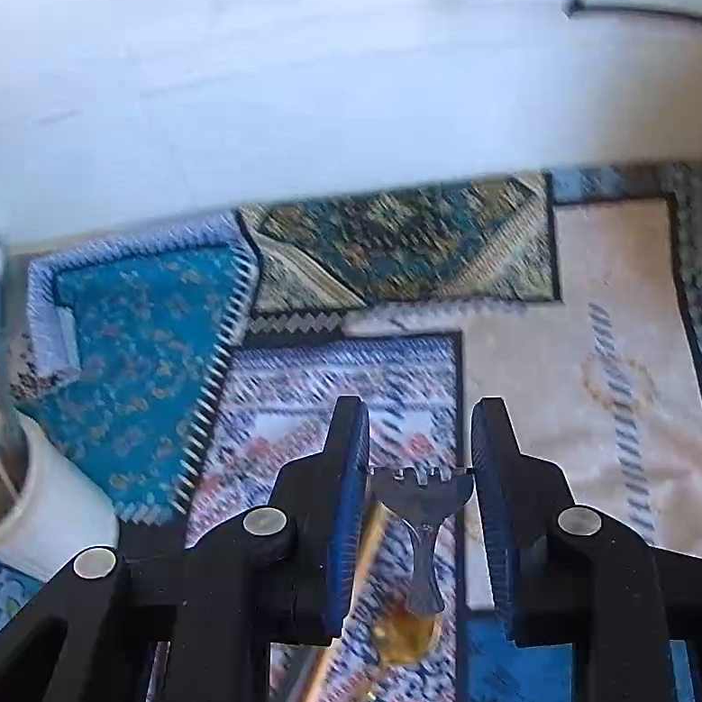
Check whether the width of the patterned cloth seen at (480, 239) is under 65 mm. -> No
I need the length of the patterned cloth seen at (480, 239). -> 243 mm
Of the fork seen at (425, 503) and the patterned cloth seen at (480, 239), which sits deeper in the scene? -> The patterned cloth
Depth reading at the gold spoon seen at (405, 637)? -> 248 mm
